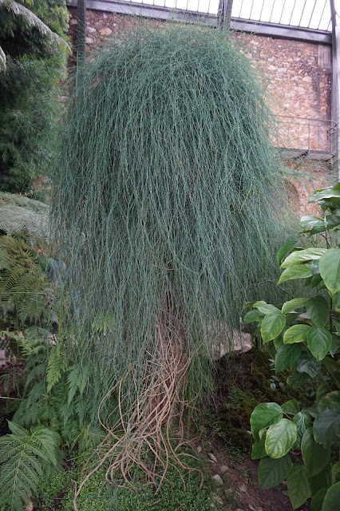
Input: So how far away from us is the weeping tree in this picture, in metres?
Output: 2.92
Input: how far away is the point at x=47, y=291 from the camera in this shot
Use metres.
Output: 3.40
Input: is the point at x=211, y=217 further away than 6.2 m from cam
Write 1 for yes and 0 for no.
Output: 0
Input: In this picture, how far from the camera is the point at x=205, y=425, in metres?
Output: 3.36
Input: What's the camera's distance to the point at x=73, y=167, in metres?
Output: 3.13
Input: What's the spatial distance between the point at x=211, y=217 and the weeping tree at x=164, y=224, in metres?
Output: 0.30
